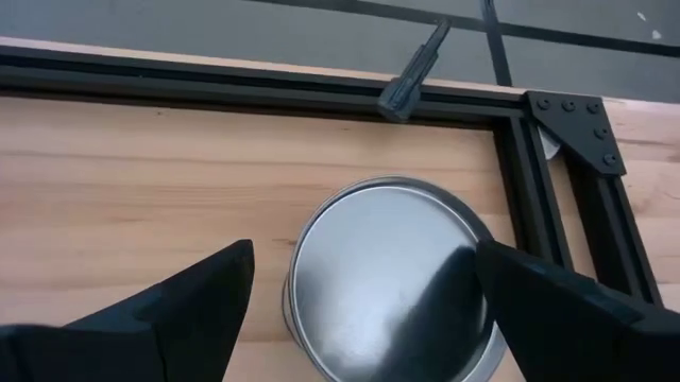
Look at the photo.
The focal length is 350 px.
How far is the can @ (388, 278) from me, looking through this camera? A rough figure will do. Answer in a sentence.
The camera is 11 cm from the can @ (388, 278).
